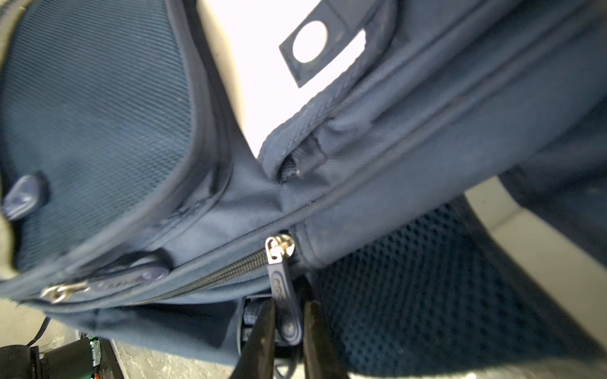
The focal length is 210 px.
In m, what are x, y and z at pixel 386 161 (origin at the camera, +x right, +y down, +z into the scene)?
(0.029, -0.008, 0.064)

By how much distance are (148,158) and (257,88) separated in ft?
0.148

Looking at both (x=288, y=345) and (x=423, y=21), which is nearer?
(x=423, y=21)

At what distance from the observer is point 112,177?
0.258ft

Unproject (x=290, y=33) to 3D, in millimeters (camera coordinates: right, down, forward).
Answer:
(0, -50, 72)

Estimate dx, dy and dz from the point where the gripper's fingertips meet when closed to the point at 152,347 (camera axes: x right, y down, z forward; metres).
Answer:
(-0.072, 0.028, 0.018)

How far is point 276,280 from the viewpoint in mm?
82

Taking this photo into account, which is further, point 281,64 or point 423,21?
point 281,64

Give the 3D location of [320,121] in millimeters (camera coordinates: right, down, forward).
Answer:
(9, -20, 68)

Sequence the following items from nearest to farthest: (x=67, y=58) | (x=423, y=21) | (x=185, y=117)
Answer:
(x=423, y=21) < (x=185, y=117) < (x=67, y=58)

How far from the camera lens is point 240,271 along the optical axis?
8.8 centimetres

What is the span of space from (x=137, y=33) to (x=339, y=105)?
0.087 metres

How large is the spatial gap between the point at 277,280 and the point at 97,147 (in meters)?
0.085

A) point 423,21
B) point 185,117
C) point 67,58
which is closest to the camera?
point 423,21

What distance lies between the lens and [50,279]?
8.0 centimetres

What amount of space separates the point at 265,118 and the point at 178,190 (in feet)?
0.125

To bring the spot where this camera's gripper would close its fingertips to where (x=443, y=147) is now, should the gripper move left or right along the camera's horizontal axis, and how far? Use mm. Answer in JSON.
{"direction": "right", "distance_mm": 43}

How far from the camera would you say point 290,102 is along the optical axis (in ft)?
0.238

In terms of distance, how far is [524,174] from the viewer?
0.060m

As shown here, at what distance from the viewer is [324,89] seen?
0.065 m

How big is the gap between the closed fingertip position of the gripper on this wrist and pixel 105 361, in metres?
0.439

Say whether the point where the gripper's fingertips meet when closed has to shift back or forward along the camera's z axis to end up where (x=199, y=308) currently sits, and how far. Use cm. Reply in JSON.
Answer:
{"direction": "forward", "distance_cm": 2.3}

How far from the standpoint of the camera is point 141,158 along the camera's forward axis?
76mm

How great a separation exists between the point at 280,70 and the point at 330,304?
0.083 meters

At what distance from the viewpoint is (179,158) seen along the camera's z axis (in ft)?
0.236

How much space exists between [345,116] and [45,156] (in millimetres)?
126
